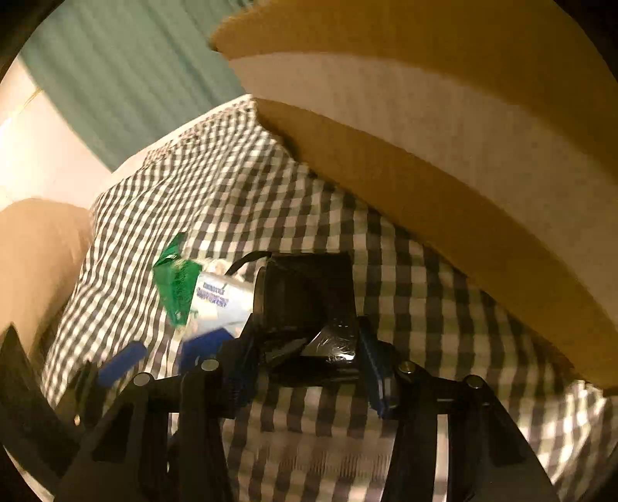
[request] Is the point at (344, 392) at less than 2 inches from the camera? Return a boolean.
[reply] False
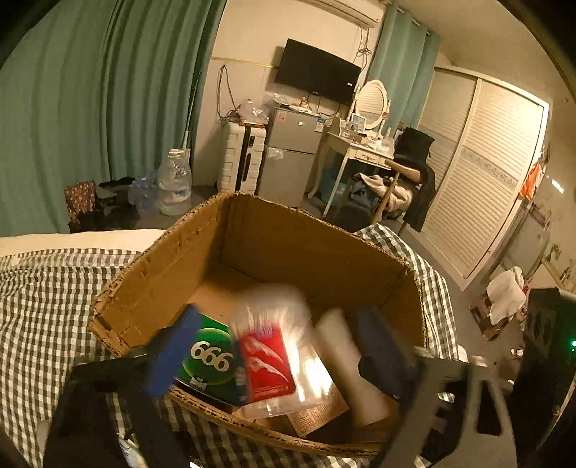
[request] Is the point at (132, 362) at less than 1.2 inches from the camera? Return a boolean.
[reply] False
